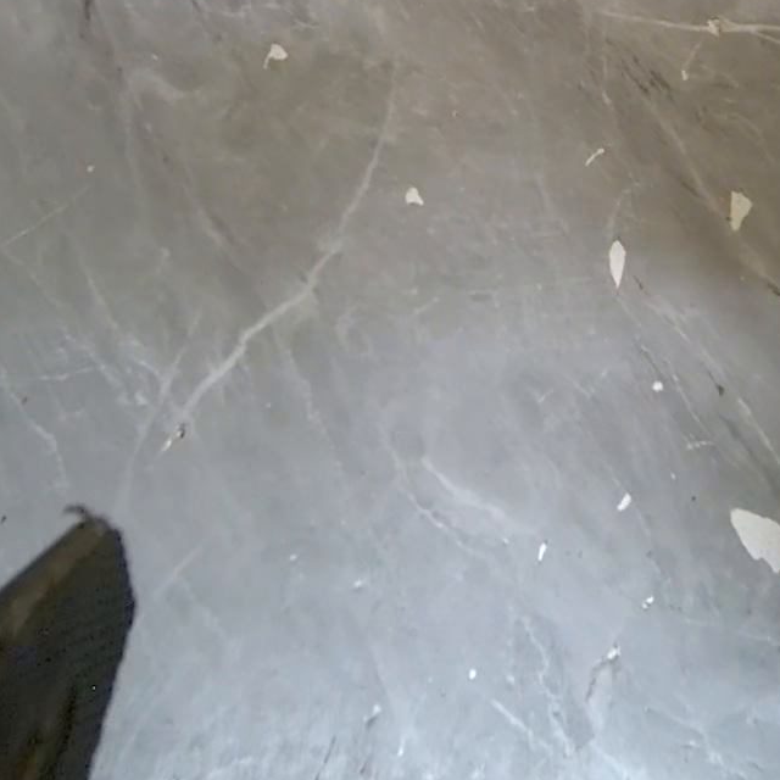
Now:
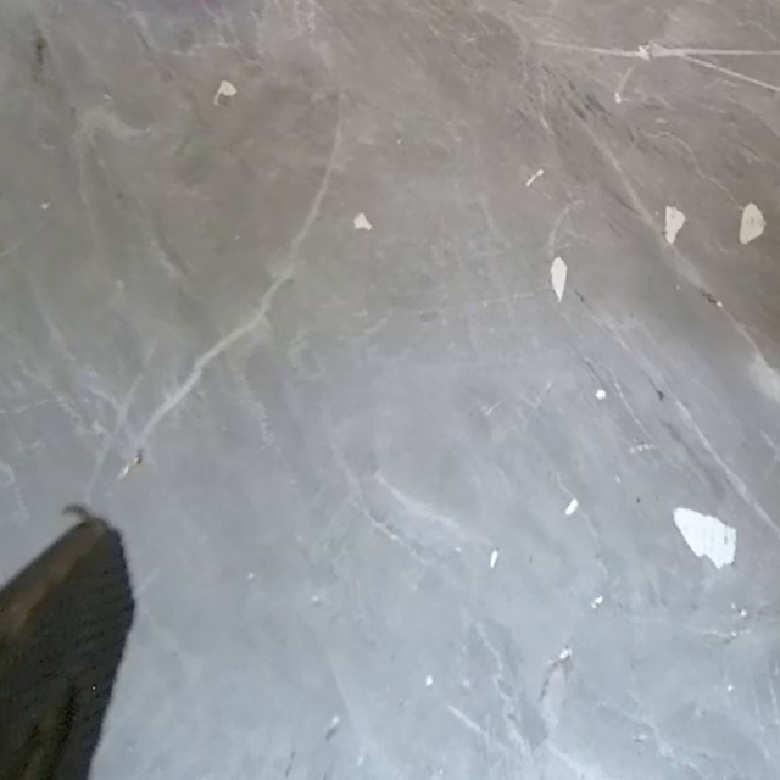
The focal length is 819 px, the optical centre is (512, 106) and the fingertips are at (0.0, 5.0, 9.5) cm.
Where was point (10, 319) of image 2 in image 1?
[54, 284]
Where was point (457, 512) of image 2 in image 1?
[505, 502]
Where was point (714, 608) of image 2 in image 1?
[770, 614]
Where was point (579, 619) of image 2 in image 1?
[628, 618]
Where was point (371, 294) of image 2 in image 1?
[421, 272]
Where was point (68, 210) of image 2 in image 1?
[114, 173]
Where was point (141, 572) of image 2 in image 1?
[179, 553]
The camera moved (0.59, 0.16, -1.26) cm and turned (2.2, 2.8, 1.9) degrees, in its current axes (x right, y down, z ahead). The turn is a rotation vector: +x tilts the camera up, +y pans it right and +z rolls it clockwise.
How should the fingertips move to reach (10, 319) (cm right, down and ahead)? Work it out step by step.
Same point in image 1: (54, 284)
Lens distortion: small, but non-square pixels can throw off triangulation
Estimated depth: about 19.1 cm
Right of the camera: about -11.7 cm
Down from the camera: about 4.7 cm
From the fingertips = (right, down, depth) - fingertips = (-11.7, 4.7, 19.1) - (0.0, 5.0, 9.5) = (-11.7, -0.3, 9.6) cm
Would the fingertips close on that exact spot? no
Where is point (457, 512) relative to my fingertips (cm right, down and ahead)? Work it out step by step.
Same point in image 1: (505, 502)
Lens distortion: small
Without the rotation = (505, 502) rotated by (-2.2, -2.8, -1.9) degrees = (478, 543)
Parallax in y = 543 - 512 = 31 px
Pixels from centre = 543 - 106 = 437 px
Depth = (focal length * move down - pixels from centre * move ahead) / parallax = (819 * 0.16 - 437 * (-1.26)) / 31 = (131.04 - (-550.62)) / 31 = 681.66 / 31 = 22.0 cm
Right of the camera: about -1.5 cm
Down from the camera: about 10.2 cm
From the fingertips = (right, down, depth) - fingertips = (-1.5, 10.2, 22.0) - (0.0, 5.0, 9.5) = (-1.5, 5.2, 12.5) cm
Would the fingertips close on that exact spot? no
